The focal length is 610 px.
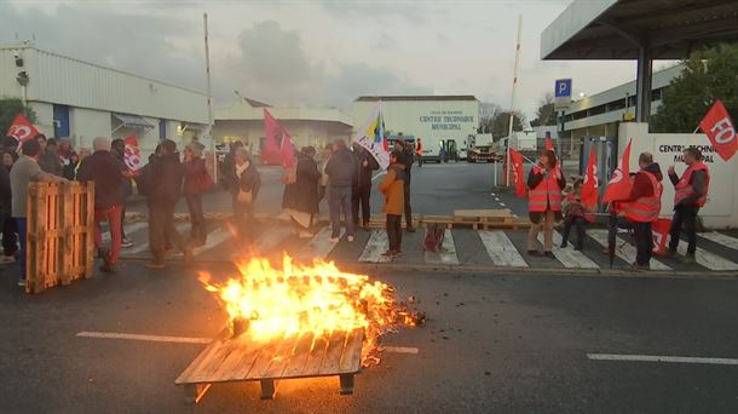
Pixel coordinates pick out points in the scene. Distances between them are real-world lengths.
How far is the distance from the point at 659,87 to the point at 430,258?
5364 cm

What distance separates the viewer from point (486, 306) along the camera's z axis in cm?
698

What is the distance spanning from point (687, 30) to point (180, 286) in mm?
19648

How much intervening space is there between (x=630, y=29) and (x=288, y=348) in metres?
19.7

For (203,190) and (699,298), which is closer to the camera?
(699,298)

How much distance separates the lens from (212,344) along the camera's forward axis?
4.79 meters

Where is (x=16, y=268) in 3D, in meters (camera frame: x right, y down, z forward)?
(-5.07, 0.88, 8.80)

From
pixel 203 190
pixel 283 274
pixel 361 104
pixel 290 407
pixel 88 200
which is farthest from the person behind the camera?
pixel 361 104

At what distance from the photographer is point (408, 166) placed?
457 inches

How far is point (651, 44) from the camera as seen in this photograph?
21.2m

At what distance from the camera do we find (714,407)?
4.26 m

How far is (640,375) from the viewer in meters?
4.86

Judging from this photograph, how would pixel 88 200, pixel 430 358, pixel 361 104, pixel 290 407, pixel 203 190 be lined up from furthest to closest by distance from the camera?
pixel 361 104 > pixel 203 190 > pixel 88 200 > pixel 430 358 > pixel 290 407

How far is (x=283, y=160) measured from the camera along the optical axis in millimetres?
10602

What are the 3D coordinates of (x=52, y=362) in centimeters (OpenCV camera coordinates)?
(-261, 128, 505)

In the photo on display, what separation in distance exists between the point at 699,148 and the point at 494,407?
1053cm

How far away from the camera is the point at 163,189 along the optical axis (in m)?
8.88

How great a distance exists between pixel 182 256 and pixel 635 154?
9180 millimetres

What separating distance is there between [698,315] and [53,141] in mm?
10867

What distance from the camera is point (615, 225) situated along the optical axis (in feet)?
30.3

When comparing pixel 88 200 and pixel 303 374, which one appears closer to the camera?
pixel 303 374

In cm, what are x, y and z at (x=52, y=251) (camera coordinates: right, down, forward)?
(-392, 55, 759)

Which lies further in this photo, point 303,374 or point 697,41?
point 697,41
